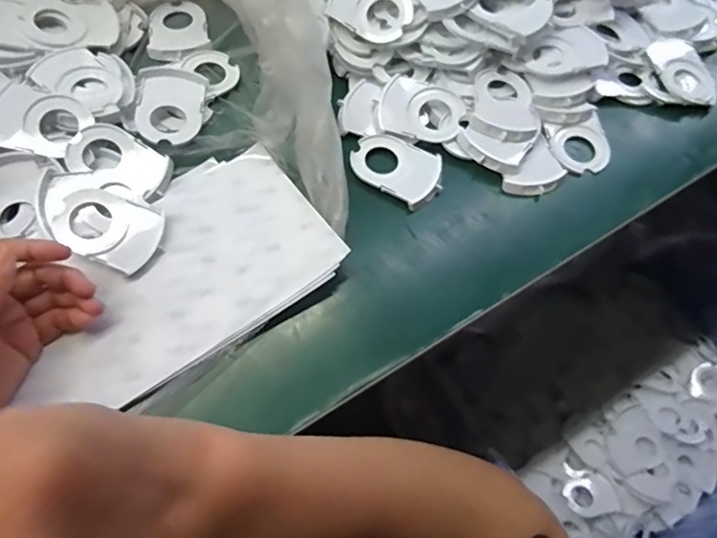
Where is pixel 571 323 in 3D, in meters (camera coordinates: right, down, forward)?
(0.347, 0.090, 0.844)

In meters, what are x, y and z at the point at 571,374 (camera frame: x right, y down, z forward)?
(0.334, 0.165, 0.813)

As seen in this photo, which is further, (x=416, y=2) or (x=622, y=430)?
(x=622, y=430)

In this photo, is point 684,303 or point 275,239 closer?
point 275,239

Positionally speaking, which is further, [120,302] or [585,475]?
[585,475]

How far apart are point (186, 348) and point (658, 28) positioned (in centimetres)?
54.9

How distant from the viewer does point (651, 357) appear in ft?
2.75

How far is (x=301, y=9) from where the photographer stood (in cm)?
42.1

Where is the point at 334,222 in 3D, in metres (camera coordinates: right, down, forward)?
(-0.018, -0.036, 0.395)

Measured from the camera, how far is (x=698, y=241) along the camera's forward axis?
0.78 m

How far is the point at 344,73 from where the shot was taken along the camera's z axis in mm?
484

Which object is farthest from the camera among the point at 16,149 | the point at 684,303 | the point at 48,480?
the point at 684,303

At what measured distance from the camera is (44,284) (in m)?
0.36

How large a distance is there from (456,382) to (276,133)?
52.9 centimetres

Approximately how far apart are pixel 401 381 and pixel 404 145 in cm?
47.9

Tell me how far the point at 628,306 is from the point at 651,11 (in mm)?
495

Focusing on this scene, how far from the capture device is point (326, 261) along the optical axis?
0.38 metres

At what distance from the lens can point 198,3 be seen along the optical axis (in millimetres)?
520

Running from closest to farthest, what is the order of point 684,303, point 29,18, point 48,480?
point 48,480
point 29,18
point 684,303

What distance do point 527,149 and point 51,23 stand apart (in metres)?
0.44

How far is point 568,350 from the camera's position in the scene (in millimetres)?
829

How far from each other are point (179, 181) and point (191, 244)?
0.06 m

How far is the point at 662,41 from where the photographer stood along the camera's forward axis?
52.6 cm
